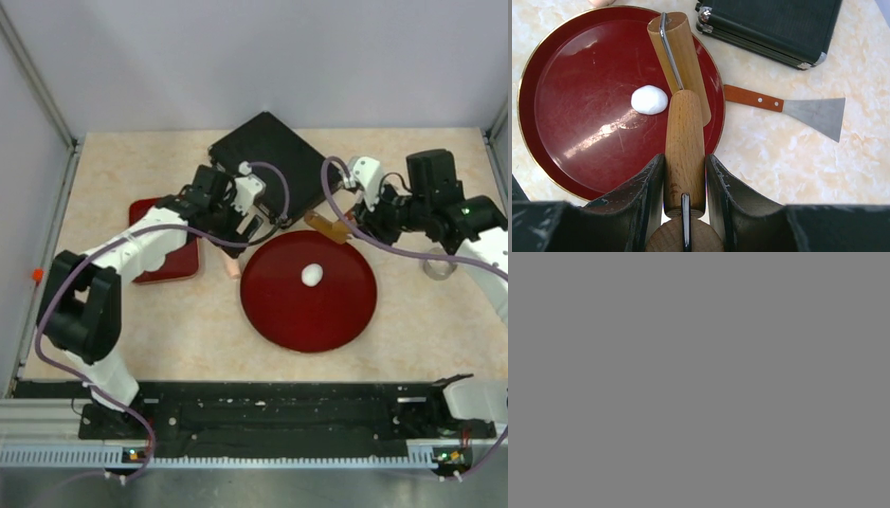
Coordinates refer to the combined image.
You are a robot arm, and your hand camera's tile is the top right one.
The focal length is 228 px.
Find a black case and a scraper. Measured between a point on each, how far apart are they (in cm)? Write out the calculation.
Black case: at (774, 21), depth ≈ 33.2 cm
Scraper: at (811, 110), depth ≈ 40.4 cm
Gap in the image plane ≈ 15.6 cm
Depth gap = 40.4 − 33.2 = 7.2 cm
Straight-line distance = √(gap in the image plane² + depth gap²) = √(15.6² + 7.2²) = 17.2 cm
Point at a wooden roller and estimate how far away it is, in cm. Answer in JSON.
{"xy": [685, 132], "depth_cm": 13.8}
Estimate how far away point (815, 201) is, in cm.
40.4
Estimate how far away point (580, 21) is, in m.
0.339
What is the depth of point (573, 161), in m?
0.347
